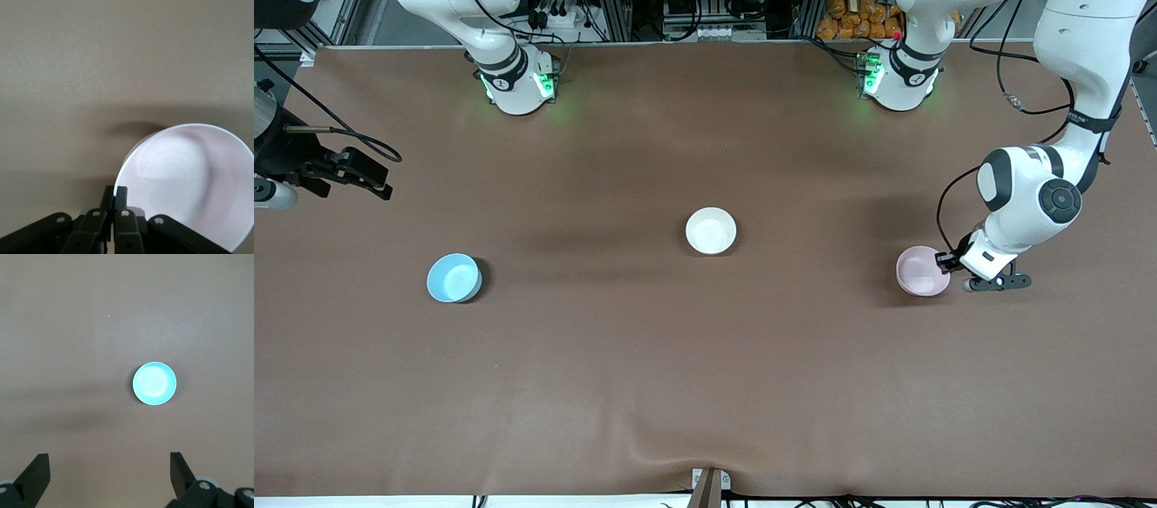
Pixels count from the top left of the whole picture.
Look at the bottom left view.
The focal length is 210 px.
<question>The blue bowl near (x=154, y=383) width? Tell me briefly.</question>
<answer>Maybe 125 mm.</answer>
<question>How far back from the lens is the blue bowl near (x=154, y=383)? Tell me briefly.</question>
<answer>Around 603 mm.</answer>
